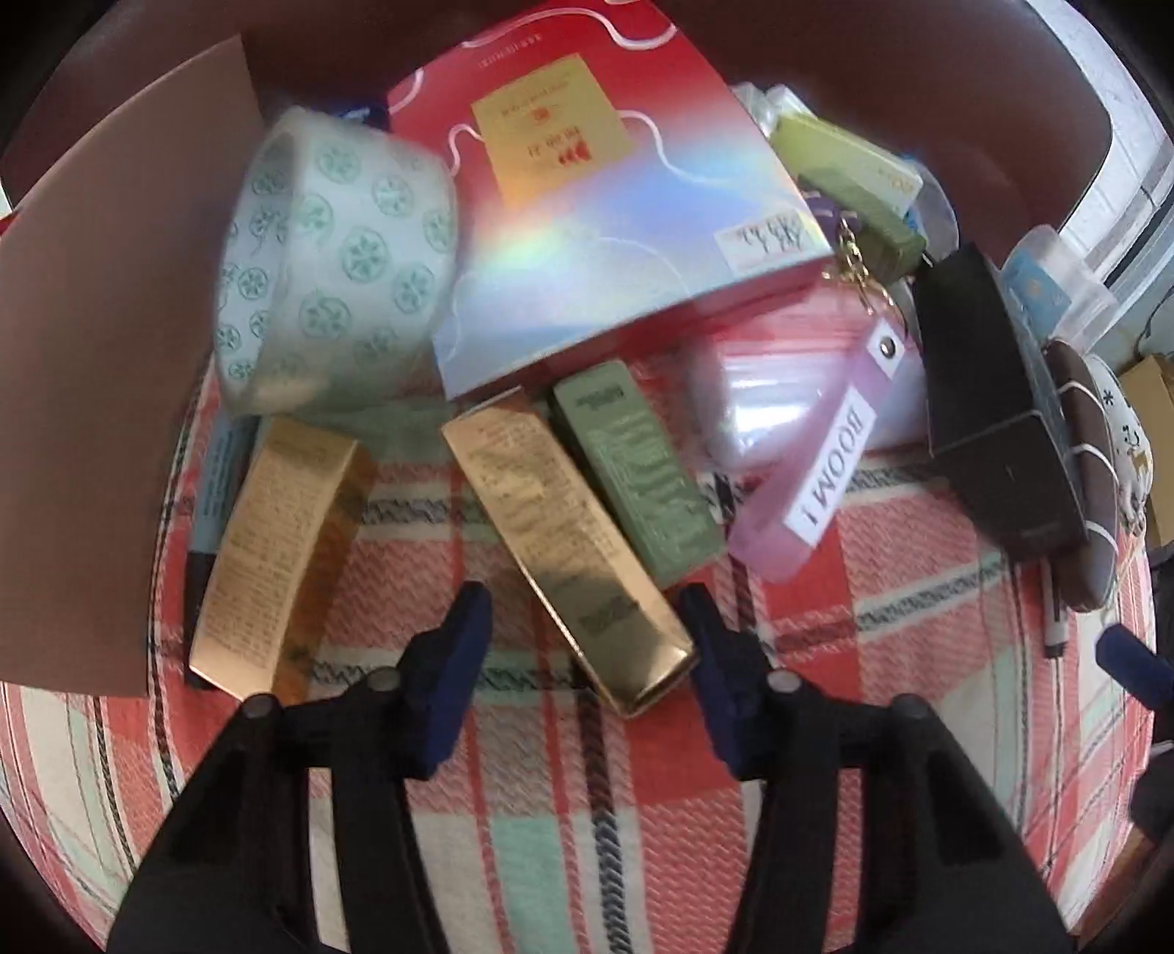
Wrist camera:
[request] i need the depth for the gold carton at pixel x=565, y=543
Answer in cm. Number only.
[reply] 9.8
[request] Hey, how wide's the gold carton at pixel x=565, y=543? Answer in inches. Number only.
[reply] 0.9
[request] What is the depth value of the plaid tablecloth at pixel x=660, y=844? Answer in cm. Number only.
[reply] 9.5
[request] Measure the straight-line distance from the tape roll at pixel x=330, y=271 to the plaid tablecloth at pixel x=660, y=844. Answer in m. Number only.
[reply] 0.166
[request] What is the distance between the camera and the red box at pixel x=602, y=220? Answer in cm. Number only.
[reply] 9.4
